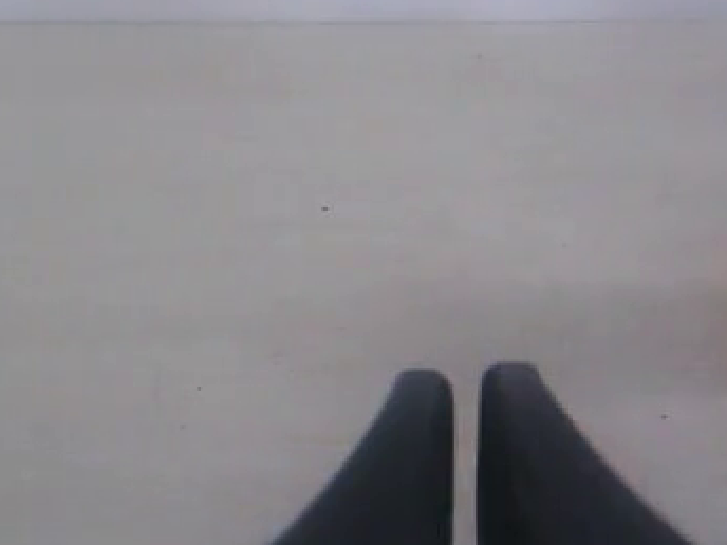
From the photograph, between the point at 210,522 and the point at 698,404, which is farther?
the point at 698,404

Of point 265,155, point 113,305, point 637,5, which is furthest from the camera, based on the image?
point 637,5

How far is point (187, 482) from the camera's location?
355 millimetres

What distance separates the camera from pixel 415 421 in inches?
3.96

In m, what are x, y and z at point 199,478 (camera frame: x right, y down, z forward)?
(-0.053, 0.067, 0.357)

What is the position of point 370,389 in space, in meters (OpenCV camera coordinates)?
(0.003, 0.043, 0.388)

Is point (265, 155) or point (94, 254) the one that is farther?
point (265, 155)

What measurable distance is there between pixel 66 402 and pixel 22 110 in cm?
23.2

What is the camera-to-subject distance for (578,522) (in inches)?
3.18

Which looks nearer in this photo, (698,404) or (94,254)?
(698,404)

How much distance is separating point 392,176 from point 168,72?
6.65 inches

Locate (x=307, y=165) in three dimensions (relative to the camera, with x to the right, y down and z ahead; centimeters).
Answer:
(-2.8, -5.3, 51.9)

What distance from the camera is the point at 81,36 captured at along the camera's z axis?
64.2cm

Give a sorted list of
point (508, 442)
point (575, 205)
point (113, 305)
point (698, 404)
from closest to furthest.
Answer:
point (508, 442)
point (698, 404)
point (113, 305)
point (575, 205)

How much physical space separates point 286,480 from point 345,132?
240mm

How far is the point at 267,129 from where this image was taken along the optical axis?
54.9 centimetres

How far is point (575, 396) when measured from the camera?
1.258 ft

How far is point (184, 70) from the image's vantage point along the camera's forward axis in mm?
604

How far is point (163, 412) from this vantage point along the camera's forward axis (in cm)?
38.2

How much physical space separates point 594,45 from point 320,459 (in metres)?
0.380

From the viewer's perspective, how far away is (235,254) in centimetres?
45.9

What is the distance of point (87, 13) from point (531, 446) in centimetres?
62.1

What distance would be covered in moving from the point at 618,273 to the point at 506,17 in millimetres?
280
